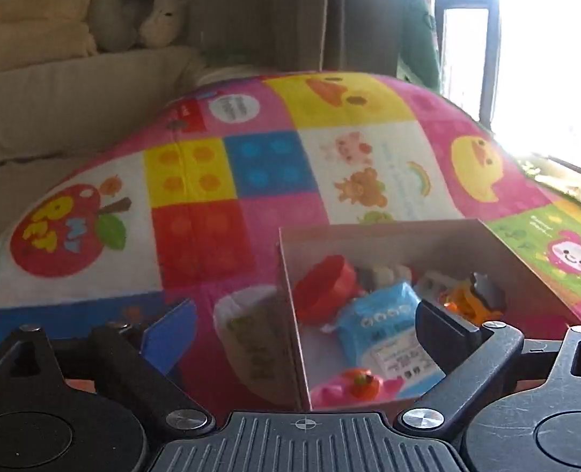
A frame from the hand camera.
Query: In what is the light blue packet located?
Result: In the open box.
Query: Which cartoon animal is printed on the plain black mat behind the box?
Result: The mat is not plain black; it is multicoloured, and one of its printed figures resembles a bear.
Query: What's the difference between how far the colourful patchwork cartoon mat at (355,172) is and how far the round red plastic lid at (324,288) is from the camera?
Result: 19.2 cm.
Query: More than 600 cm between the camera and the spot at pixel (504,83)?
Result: no
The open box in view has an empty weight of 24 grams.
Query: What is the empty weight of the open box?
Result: 24 grams.
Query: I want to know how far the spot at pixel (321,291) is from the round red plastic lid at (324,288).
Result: ~0.3 cm
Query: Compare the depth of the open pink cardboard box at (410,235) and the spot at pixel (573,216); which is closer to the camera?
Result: Closer: the open pink cardboard box at (410,235)
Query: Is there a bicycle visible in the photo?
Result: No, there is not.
